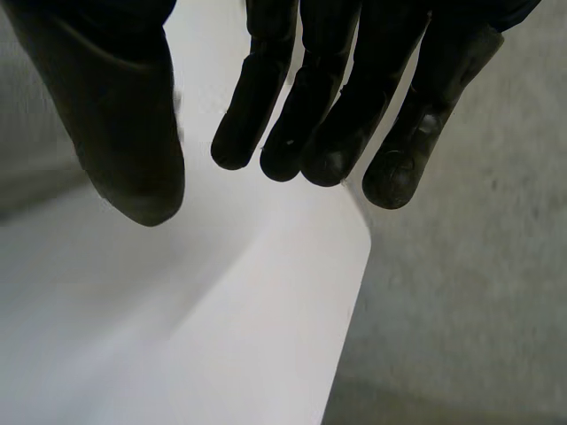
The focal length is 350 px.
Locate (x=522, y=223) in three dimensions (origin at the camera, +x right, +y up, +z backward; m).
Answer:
(0.376, -0.022, -0.538)

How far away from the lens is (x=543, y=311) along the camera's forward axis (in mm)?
571

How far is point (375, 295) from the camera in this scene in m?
0.68

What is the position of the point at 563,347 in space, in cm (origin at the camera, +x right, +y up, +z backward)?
(47.3, -23.0, -57.7)

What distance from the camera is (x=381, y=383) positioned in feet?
2.50

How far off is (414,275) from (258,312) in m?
0.42

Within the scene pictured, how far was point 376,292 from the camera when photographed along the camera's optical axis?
2.227 feet

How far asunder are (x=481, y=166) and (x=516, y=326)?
0.29 m

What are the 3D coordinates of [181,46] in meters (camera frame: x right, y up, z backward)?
(-0.113, 0.186, -0.395)

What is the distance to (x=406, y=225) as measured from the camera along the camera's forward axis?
60.7 cm

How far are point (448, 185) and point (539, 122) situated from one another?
14.5 cm

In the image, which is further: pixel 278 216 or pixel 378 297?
pixel 378 297

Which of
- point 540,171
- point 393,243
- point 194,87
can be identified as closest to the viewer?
point 194,87

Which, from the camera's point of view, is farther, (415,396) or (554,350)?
(415,396)

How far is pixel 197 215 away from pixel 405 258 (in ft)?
1.50

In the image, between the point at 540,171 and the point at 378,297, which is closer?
the point at 540,171

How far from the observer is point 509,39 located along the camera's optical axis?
1.512 ft

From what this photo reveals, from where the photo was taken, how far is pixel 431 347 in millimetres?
680

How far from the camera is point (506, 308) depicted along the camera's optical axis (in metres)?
0.59

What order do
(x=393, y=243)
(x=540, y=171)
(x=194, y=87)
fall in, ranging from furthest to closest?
(x=393, y=243) → (x=540, y=171) → (x=194, y=87)

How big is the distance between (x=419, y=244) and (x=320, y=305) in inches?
11.51

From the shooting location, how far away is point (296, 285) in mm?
376

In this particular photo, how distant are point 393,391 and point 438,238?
1.270 feet
